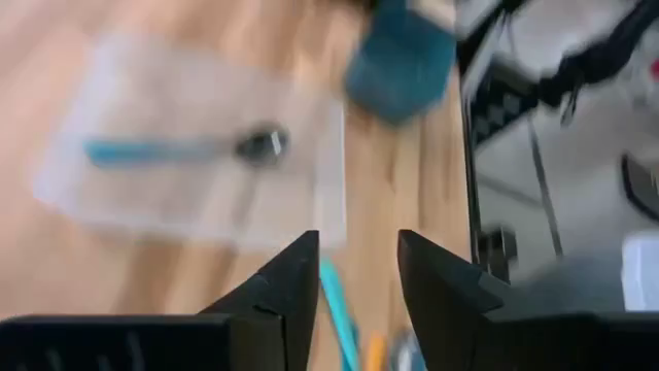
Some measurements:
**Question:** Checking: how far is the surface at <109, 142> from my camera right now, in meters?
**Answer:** About 0.332 meters from the camera.

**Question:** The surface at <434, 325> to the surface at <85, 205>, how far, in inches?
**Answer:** 13.1 inches

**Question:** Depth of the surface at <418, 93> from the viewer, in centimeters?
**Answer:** Depth: 48.4 centimeters.

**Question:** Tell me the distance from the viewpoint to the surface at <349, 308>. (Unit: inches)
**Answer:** About 14.4 inches.

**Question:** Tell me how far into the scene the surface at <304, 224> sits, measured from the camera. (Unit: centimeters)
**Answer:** 38.6 centimeters or so.

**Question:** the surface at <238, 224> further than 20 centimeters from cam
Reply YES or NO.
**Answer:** YES

